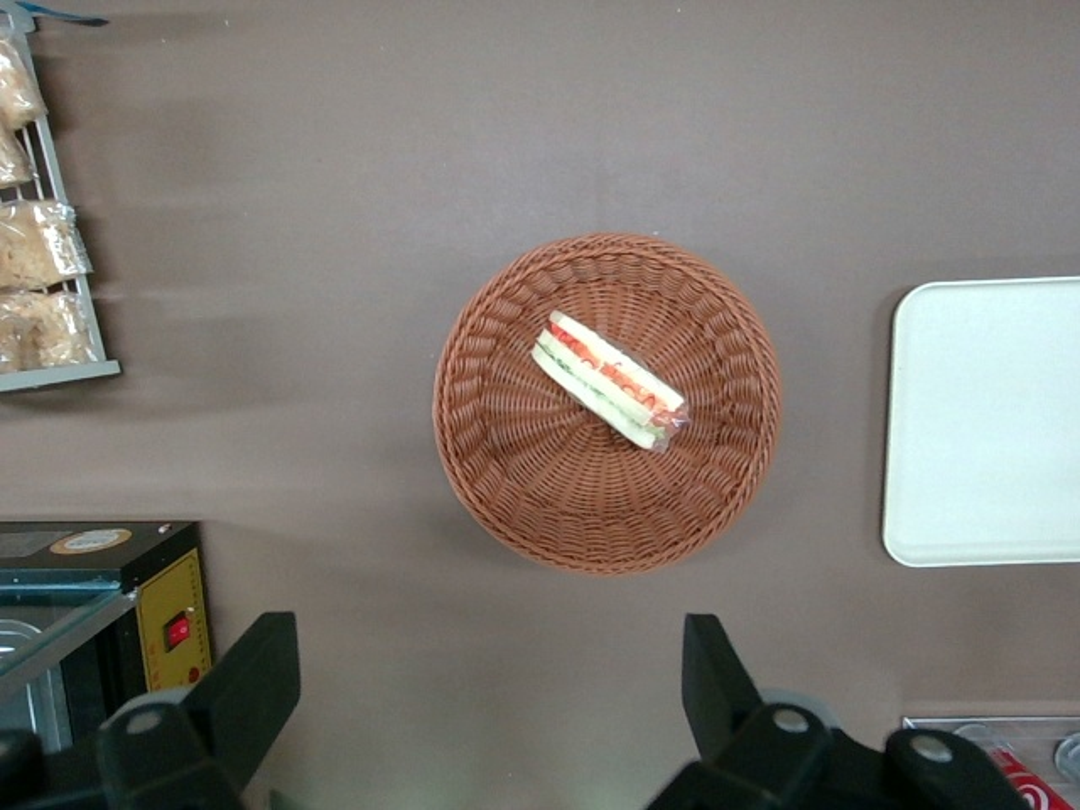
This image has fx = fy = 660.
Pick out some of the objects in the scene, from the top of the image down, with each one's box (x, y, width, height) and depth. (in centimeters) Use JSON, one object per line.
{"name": "gray metal rack", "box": [0, 0, 120, 393], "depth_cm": 56.5}
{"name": "packaged bread", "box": [0, 199, 89, 91], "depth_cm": 55.6}
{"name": "brown wicker basket", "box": [434, 233, 346, 341], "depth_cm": 60.9}
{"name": "white rectangular tray", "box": [883, 277, 197, 290], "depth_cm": 60.7}
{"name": "packaged bread", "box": [0, 292, 100, 78], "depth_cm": 57.1}
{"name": "wrapped sandwich", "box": [532, 310, 156, 141], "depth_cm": 50.4}
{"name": "packaged bread", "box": [0, 310, 32, 65], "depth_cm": 56.4}
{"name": "black yellow toaster oven", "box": [0, 521, 213, 230], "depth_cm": 50.9}
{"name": "white rectangular tray", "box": [903, 717, 177, 90], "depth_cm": 65.4}

